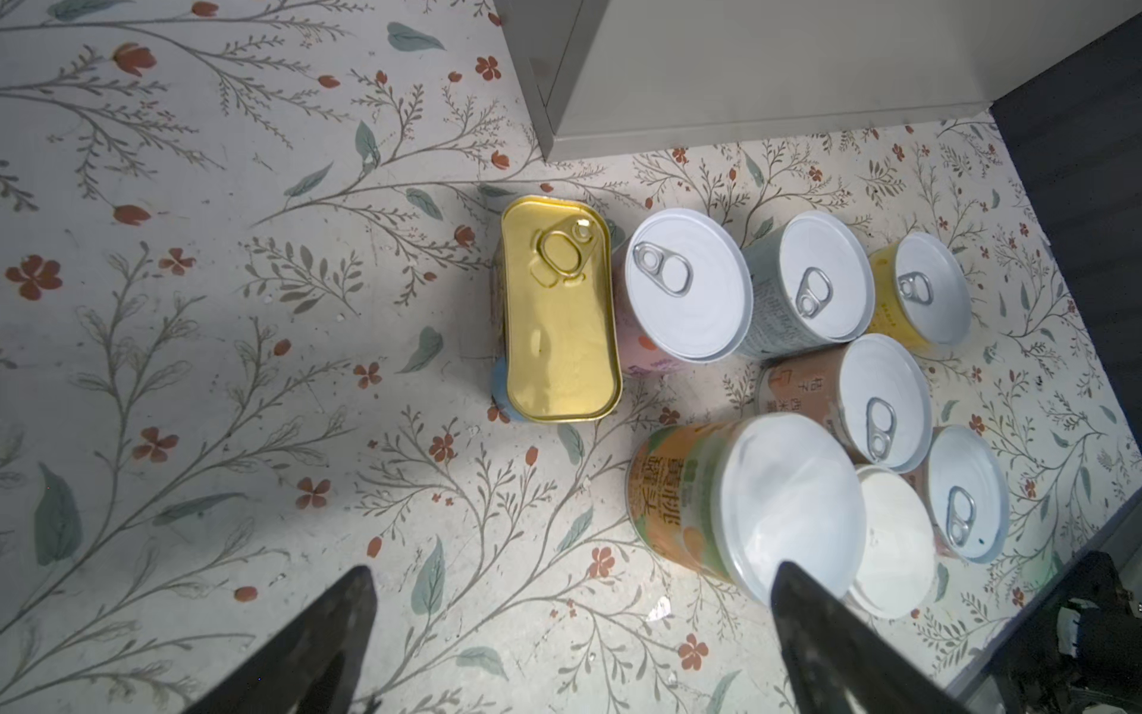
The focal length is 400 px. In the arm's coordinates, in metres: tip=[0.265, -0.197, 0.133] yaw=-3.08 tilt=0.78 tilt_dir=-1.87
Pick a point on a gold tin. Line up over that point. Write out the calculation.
Gold tin: at (553, 308)
Where the gripper would land: (490, 524)
Offset right in the picture ≈ 0.018 m
Offset up in the picture ≈ 0.092 m
Picture right, in the arm's axes = (cos(yaw), sin(yaw)) = (cos(-3.08), sin(-3.08)) = (-0.998, -0.062)
Picture up, in the arm's axes = (-sin(yaw), cos(yaw)) = (0.062, -0.998)
Move = offset right * picture right + offset up * picture up = 0.018 * (-0.998, -0.062) + 0.092 * (0.062, -0.998) = (-0.012, -0.093) m
Target = tip + move = (0.265, -0.197) + (-0.012, -0.093) = (0.253, -0.290) m
Length of the move = sqrt((-0.012)^2 + (-0.093)^2) = 0.094 m
Lined up before the move (within 0.02 m)? 0.094 >= 0.02, so no
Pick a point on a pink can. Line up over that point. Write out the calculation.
Pink can: at (684, 293)
Where the gripper would land: (490, 524)
Offset right in the picture ≈ 0.080 m
Offset up in the picture ≈ 0.102 m
Picture right, in the arm's axes = (cos(yaw), sin(yaw)) = (cos(-3.08), sin(-3.08)) = (-0.998, -0.062)
Picture up, in the arm's axes = (-sin(yaw), cos(yaw)) = (0.062, -0.998)
Move = offset right * picture right + offset up * picture up = 0.080 * (-0.998, -0.062) + 0.102 * (0.062, -0.998) = (-0.074, -0.107) m
Target = tip + move = (0.265, -0.197) + (-0.074, -0.107) = (0.191, -0.304) m
Length of the move = sqrt((-0.074)^2 + (-0.107)^2) = 0.130 m
Lined up before the move (within 0.02 m)? 0.130 >= 0.02, so no
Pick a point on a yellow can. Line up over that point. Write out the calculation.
Yellow can: at (922, 313)
Where the gripper would land: (490, 524)
Offset right in the picture ≈ 0.262 m
Offset up in the picture ≈ 0.113 m
Picture right, in the arm's axes = (cos(yaw), sin(yaw)) = (cos(-3.08), sin(-3.08)) = (-0.998, -0.062)
Picture up, in the arm's axes = (-sin(yaw), cos(yaw)) = (0.062, -0.998)
Move = offset right * picture right + offset up * picture up = 0.262 * (-0.998, -0.062) + 0.113 * (0.062, -0.998) = (-0.254, -0.129) m
Target = tip + move = (0.265, -0.197) + (-0.254, -0.129) = (0.011, -0.326) m
Length of the move = sqrt((-0.254)^2 + (-0.129)^2) = 0.285 m
Lined up before the move (within 0.02 m)? 0.285 >= 0.02, so no
